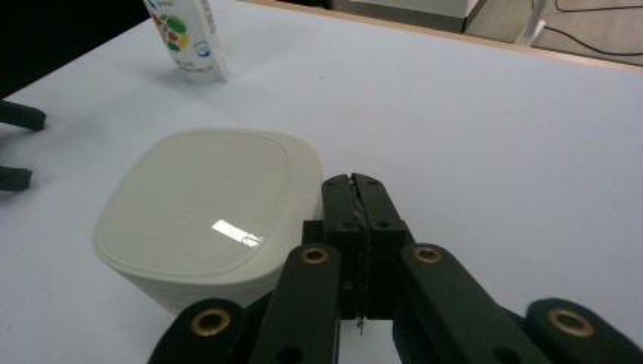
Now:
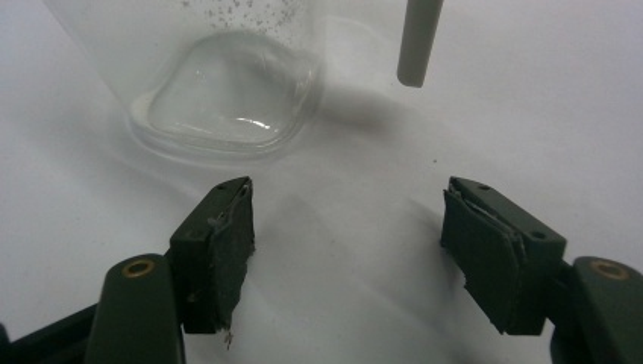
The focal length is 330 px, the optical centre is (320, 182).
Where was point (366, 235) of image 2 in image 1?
out of view
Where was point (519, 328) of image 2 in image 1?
on the gripper
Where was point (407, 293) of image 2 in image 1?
out of view
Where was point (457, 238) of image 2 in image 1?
on the gripper
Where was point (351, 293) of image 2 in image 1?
out of view
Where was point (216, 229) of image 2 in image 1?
on the gripper
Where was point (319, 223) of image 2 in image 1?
out of view
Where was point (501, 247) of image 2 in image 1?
on the gripper
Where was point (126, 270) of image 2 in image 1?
on the gripper
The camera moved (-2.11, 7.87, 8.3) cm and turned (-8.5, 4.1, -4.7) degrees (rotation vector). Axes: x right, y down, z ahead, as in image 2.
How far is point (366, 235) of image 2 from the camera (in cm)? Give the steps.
In image 1: out of view, so can't triangulate
Estimated depth ≈ 10.8 cm
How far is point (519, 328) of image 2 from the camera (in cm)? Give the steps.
In image 1: it moves with the camera, so can't triangulate
Estimated depth ≈ 6.5 cm
